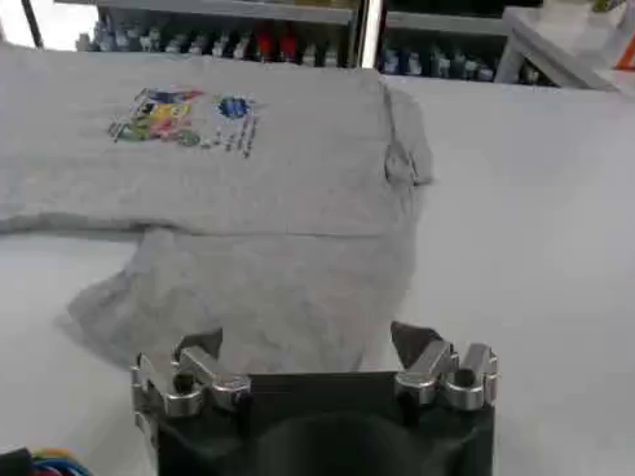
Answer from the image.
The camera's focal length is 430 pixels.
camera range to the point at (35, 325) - 24.2 cm
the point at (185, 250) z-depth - 30.2 cm
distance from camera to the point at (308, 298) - 27.7 cm
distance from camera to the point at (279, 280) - 28.7 cm
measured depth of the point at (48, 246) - 29.4 cm
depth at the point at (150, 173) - 37.2 cm
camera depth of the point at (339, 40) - 145.2 cm
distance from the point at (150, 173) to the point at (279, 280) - 17.1 cm
